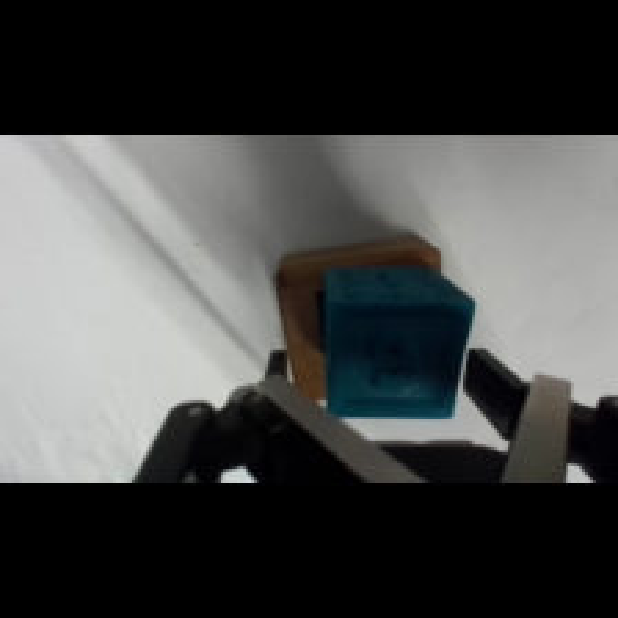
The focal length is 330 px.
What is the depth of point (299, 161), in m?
0.188
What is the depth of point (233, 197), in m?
0.196
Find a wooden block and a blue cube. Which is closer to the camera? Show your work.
Wooden block: at (299, 280), depth ≈ 17.6 cm
Blue cube: at (395, 337), depth ≈ 13.9 cm
Compare the depths: 13.9 < 17.6
Answer: blue cube
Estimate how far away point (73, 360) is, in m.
0.241
